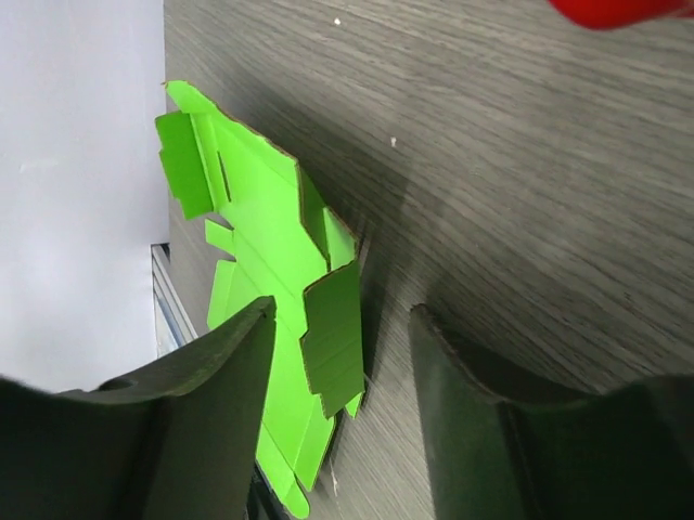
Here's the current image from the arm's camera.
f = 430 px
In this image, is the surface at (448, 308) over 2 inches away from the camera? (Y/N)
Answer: Y
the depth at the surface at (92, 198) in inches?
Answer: 18
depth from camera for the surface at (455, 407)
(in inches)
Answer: 3
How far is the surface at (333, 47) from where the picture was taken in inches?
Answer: 6
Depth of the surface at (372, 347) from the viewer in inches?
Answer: 7
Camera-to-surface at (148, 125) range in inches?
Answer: 17
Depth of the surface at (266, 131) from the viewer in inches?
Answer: 9
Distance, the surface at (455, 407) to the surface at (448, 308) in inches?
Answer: 2
